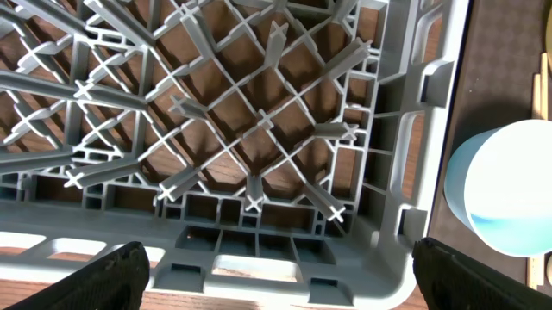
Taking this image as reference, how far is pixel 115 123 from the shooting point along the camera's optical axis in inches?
9.52

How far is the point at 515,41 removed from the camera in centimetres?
27.6

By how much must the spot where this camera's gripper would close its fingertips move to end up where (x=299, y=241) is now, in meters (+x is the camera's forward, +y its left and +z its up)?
(0.166, -0.021, -0.046)

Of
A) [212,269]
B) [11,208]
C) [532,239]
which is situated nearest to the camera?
[212,269]

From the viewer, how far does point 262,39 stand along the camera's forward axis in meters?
0.254

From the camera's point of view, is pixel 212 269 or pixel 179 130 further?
pixel 179 130

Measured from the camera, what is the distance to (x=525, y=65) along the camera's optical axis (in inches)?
10.96

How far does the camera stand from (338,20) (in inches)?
9.78

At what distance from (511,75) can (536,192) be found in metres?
0.120

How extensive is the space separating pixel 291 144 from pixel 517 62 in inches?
9.56

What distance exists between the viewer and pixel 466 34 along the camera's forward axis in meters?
0.270

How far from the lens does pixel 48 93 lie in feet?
0.643

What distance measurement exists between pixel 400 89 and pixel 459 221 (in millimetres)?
162

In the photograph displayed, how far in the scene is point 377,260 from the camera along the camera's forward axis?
0.699ft

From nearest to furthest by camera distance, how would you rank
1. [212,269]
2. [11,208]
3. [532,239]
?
[212,269]
[11,208]
[532,239]

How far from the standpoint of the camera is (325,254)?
9.67 inches

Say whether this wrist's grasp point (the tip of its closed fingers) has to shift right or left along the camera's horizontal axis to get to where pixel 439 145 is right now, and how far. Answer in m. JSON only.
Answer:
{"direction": "right", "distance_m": 0.102}

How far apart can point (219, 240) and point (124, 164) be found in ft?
0.320

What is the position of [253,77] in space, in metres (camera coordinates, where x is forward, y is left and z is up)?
(0.256, 0.023, 0.072)

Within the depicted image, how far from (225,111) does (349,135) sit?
4.99 inches

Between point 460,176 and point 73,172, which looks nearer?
point 73,172

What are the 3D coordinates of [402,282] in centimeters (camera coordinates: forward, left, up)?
(18.2, -8.1, -8.2)

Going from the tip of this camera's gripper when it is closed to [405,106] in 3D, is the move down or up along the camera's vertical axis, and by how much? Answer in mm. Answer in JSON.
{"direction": "up", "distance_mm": 70}

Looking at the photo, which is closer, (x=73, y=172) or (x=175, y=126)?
(x=73, y=172)

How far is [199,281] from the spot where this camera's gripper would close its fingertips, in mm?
106

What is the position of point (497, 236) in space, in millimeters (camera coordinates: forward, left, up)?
(263, -208, -77)

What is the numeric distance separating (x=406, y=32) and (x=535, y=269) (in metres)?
0.291
